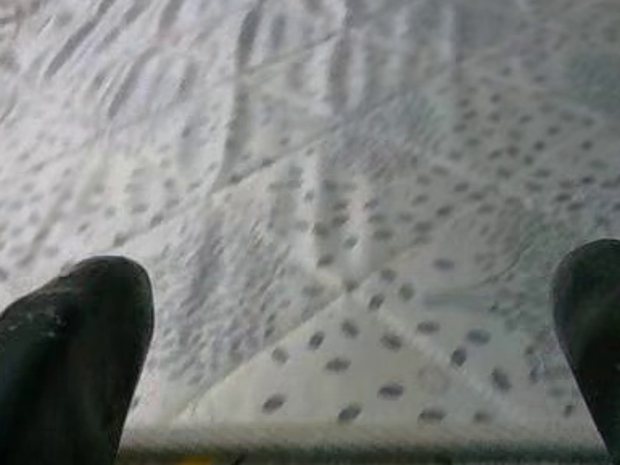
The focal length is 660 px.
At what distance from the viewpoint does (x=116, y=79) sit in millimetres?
461

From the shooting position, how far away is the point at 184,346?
0.259 metres

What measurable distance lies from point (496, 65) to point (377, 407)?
0.276 metres

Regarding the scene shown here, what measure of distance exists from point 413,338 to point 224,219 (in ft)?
0.384

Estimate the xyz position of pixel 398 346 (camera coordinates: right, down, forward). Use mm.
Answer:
(33, 44, 248)

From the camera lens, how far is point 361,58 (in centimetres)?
45.1

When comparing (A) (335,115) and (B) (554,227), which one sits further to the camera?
(A) (335,115)

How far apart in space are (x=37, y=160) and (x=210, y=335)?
19.1 centimetres

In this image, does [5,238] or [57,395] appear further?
[5,238]

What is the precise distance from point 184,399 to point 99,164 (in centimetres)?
18.4

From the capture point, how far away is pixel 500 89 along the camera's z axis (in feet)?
1.306

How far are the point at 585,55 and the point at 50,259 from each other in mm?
349

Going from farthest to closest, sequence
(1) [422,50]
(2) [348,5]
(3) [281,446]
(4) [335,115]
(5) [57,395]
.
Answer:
(2) [348,5] → (1) [422,50] → (4) [335,115] → (3) [281,446] → (5) [57,395]

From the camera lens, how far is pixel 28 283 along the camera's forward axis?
30.0 centimetres

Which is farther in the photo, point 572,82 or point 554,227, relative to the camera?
point 572,82

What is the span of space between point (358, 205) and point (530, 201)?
0.267ft

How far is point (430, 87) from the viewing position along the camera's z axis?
40.8 cm

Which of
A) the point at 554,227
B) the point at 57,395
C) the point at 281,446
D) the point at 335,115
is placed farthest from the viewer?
the point at 335,115

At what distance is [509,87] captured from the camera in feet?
1.310

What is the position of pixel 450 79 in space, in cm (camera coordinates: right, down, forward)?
(8.8, -9.6, 41.3)

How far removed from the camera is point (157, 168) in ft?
1.199

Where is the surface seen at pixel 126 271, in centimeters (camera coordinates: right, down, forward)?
(-2.7, 0.6, 9.6)

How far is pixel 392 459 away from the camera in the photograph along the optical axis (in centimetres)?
21.9
